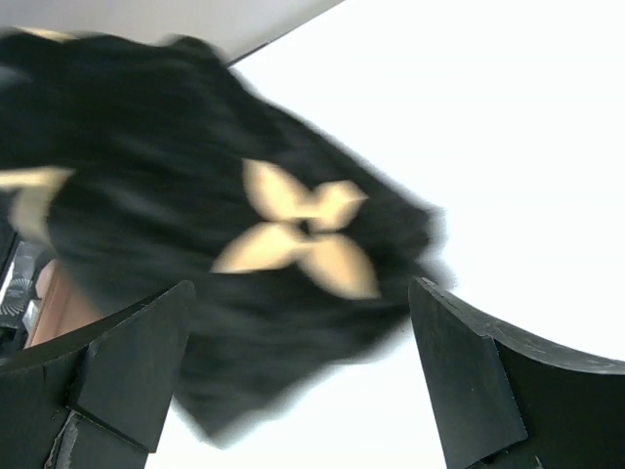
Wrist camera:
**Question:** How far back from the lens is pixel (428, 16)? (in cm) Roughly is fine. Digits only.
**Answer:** 43

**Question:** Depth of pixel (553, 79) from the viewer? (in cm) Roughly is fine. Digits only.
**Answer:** 33

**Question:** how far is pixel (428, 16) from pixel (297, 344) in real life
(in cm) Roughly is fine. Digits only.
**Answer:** 38

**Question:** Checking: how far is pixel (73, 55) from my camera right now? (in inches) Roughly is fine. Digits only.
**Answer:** 13

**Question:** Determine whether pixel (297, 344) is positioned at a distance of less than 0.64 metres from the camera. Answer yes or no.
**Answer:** yes

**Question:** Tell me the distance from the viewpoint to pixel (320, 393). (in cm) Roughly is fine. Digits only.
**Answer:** 33

